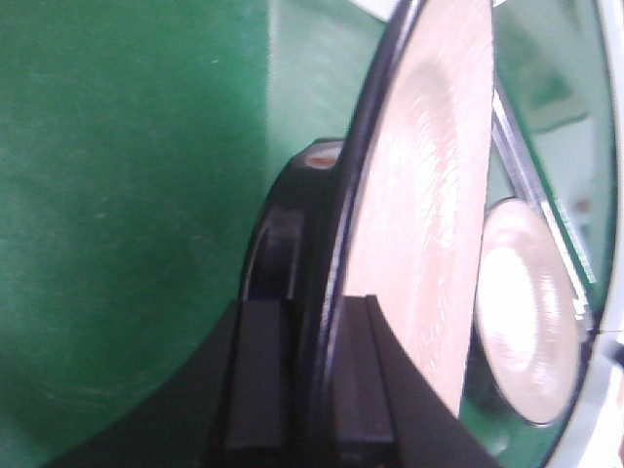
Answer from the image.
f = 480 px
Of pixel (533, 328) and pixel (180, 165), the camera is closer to pixel (180, 165).
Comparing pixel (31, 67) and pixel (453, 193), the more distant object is pixel (31, 67).
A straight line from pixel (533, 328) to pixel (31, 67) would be 0.534 metres long.
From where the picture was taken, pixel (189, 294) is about 0.280 metres away.
